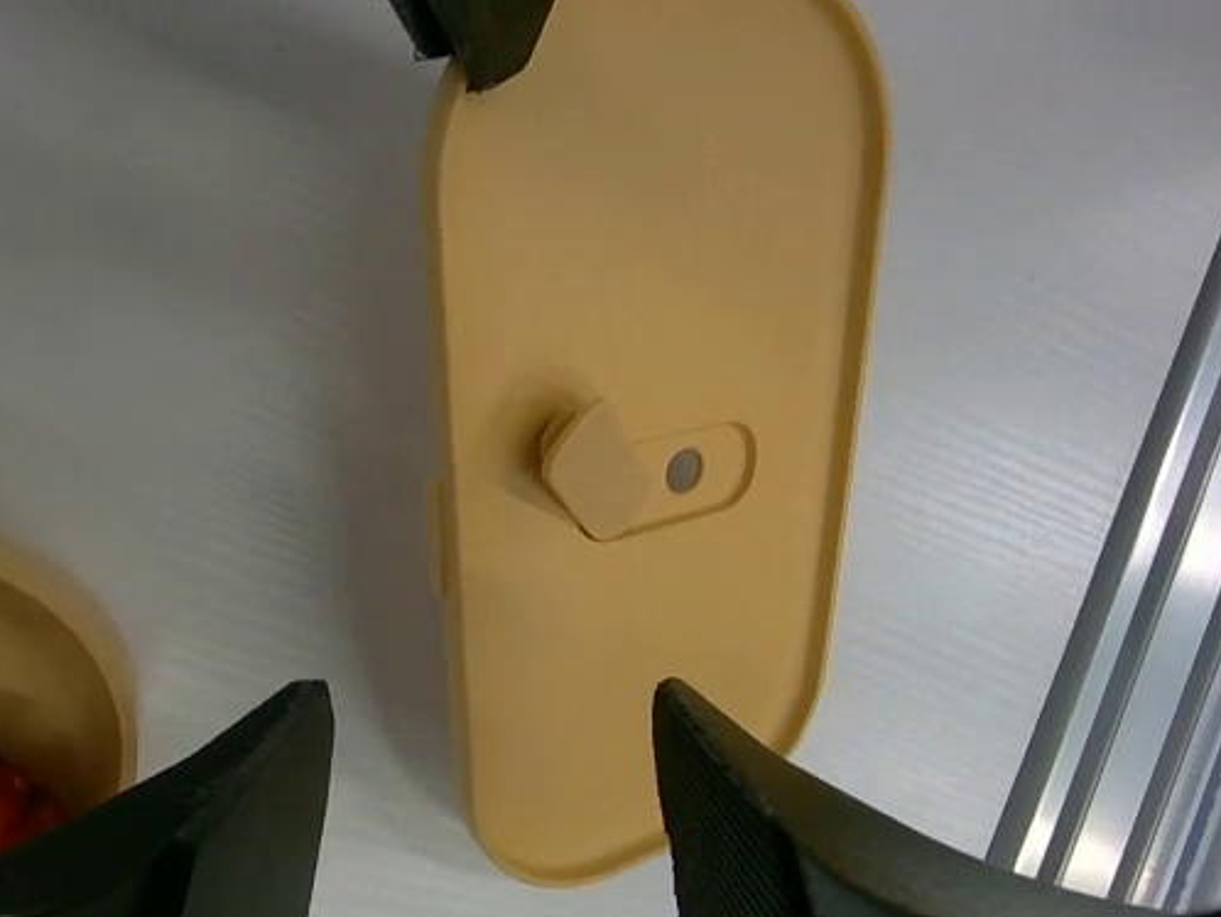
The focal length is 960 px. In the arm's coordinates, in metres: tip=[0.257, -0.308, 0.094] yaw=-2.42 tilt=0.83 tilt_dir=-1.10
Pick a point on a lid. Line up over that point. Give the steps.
Lid: pixel (658, 199)
Where the gripper would land: (402, 641)
Gap right in the picture ≈ 0.038 m
Gap up in the picture ≈ 0.086 m
Picture right, in the arm's axes = (cos(yaw), sin(yaw)) = (cos(-2.42), sin(-2.42)) = (-0.751, -0.661)
Picture up, in the arm's axes = (-sin(yaw), cos(yaw)) = (0.661, -0.751)
Move = gap right × picture right + gap up × picture up = 0.038 × (-0.751, -0.661) + 0.086 × (0.661, -0.751) = (0.028, -0.090) m
New position = tip + move = (0.257, -0.308) + (0.028, -0.090) = (0.285, -0.398) m
Length of the move = √(0.028² + (-0.090)²) = 0.094 m
Lined up before the move (within 0.02 m)? 0.094 ≥ 0.02, so no
